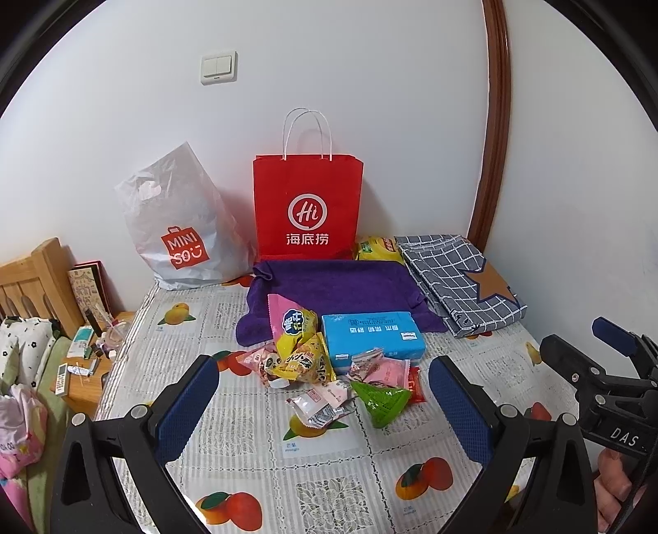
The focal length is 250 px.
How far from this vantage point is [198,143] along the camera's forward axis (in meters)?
0.492

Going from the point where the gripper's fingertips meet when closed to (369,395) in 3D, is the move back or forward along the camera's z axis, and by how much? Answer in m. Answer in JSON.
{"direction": "forward", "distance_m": 0.169}

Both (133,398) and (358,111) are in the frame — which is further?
(358,111)

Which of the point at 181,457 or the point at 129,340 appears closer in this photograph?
the point at 181,457

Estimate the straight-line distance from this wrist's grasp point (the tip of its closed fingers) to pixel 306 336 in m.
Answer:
0.220

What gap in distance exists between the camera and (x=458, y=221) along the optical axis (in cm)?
74.0

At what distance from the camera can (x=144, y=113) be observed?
40.4 cm

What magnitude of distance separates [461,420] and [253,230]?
651 mm

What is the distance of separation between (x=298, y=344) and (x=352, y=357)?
3.00 inches

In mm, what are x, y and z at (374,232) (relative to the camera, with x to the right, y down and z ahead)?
(147, -155, 717)

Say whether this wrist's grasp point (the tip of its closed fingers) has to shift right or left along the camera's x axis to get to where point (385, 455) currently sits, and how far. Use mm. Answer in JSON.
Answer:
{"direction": "right", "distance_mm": 78}

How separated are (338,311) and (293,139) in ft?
1.376

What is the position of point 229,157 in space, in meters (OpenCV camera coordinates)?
(-0.231, -0.314, 0.530)

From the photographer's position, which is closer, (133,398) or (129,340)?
(133,398)

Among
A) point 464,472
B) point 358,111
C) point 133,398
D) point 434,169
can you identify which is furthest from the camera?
point 434,169

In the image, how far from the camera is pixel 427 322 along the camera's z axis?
1.494 ft

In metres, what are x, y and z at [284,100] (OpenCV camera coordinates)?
(-0.094, -0.439, 0.477)

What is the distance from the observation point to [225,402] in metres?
0.319

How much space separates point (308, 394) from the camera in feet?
1.064

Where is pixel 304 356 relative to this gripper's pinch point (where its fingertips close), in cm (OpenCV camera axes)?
(-2.4, 5.3, 17.2)

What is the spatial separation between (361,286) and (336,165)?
27.1 centimetres

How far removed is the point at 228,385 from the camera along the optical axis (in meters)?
0.343

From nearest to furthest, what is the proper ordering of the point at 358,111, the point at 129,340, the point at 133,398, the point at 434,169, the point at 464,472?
the point at 464,472
the point at 133,398
the point at 129,340
the point at 358,111
the point at 434,169

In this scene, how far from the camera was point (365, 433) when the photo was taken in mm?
292

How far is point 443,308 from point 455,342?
0.267 ft

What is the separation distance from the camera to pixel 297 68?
17.05 inches

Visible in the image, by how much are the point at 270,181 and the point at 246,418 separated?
1.416 ft
